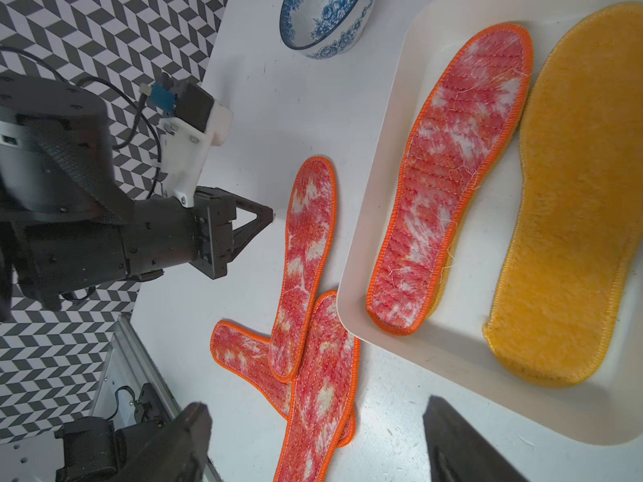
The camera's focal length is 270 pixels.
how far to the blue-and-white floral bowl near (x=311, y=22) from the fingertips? approx. 15.8 inches
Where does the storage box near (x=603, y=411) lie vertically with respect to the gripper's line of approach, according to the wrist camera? down 2.4 inches
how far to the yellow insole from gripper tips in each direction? right 7.6 inches / up 3.3 inches / forward 5.3 inches
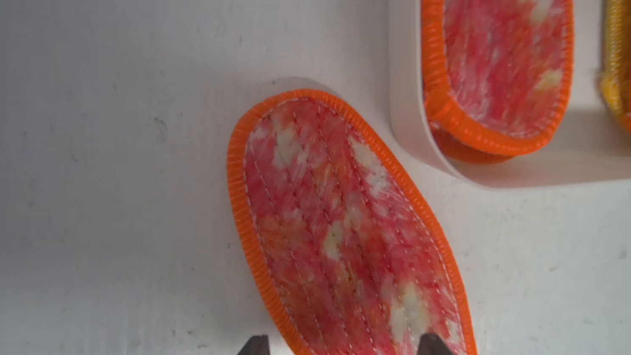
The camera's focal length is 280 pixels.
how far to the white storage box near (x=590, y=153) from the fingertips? approx. 6.0 inches
